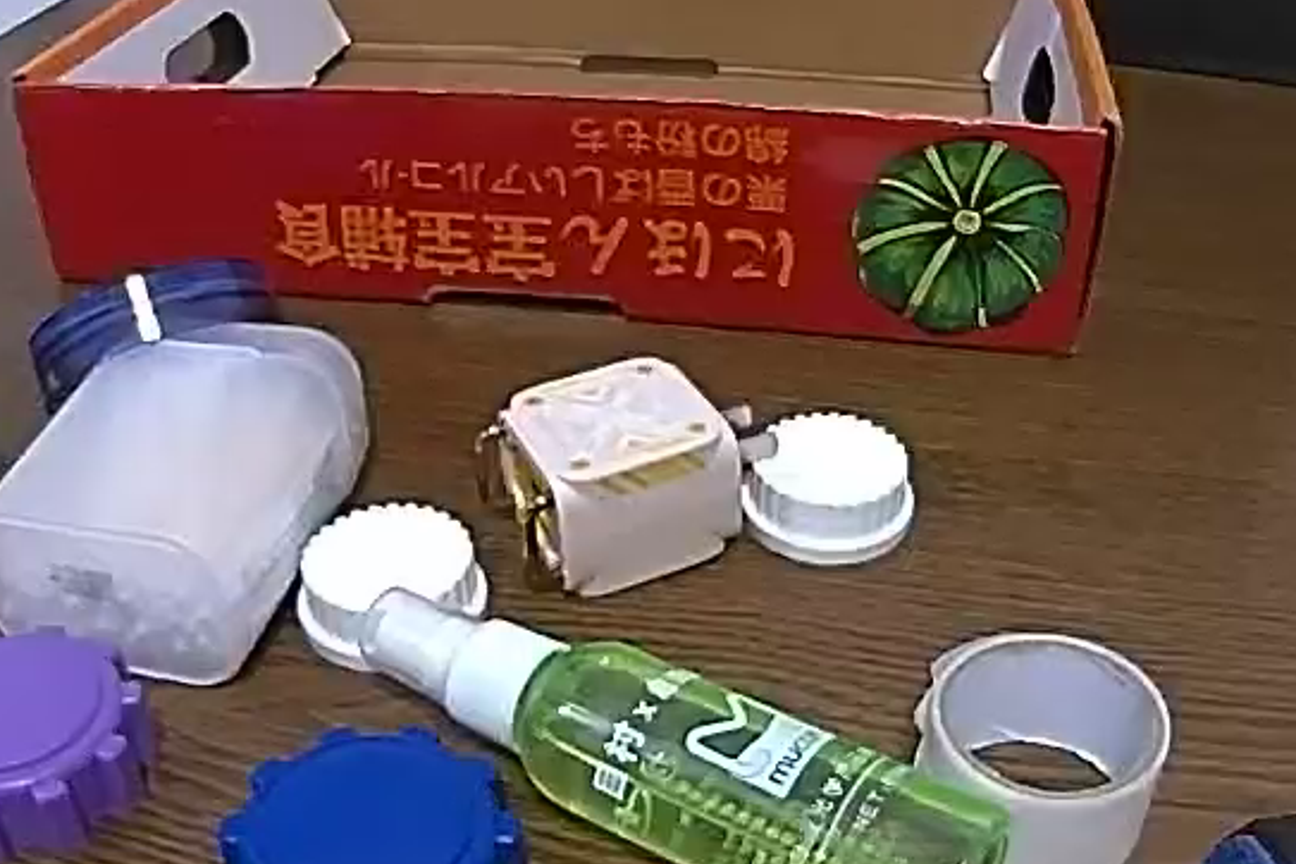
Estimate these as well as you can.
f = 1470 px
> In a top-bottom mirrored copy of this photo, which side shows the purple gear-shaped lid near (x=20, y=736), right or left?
left
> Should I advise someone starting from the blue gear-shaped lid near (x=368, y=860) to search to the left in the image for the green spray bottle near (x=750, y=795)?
no
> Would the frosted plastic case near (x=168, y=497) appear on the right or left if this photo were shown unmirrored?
left
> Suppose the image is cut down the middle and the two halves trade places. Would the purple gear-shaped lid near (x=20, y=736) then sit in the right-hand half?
yes
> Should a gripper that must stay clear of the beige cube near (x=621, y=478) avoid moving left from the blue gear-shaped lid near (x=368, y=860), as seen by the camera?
no
